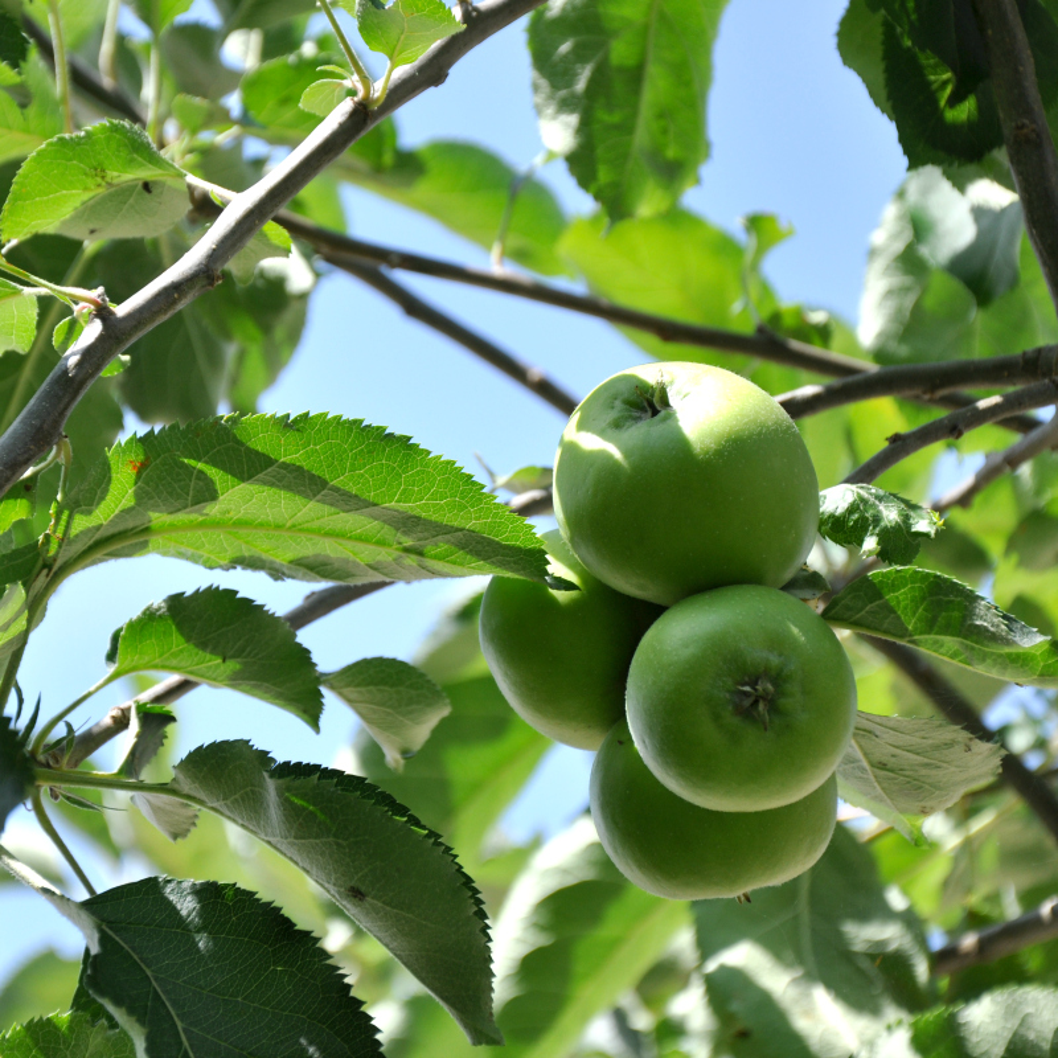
How wide is the green apple seen at (x=684, y=484) from the gripper's point of view? A rough figure will do. 2 inches
how long the cluster of green apples in real life
A rough figure will do. 4 inches
How distant is the shaded leaf seen at (x=361, y=864) from the thin twig seen at (x=183, y=684)? A rough figure will do. 3 inches
Give the 3D distance separating the serrated green leaf seen at (x=294, y=503) and the green apple seen at (x=684, y=484). A rough figure will do. 3 inches
